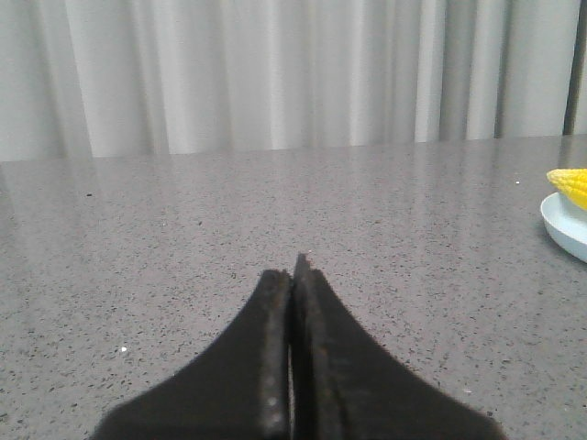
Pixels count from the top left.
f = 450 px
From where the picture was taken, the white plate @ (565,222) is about 40 cm away.
